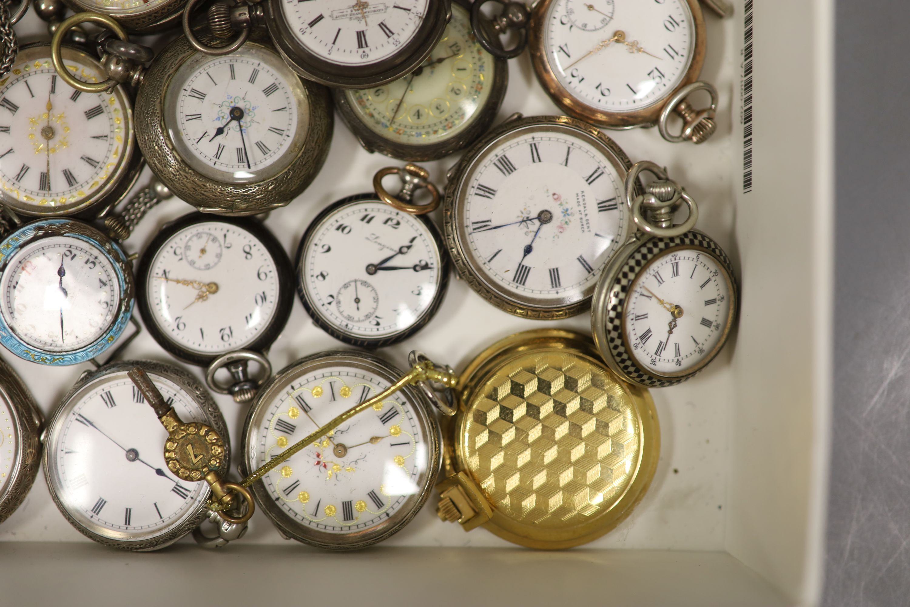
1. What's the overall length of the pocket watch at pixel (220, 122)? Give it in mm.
67
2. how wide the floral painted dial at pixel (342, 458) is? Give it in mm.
43
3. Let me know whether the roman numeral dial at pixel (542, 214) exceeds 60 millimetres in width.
no
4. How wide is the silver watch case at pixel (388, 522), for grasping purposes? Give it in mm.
46
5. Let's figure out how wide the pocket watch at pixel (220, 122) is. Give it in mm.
41
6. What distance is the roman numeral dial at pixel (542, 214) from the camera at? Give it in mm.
190
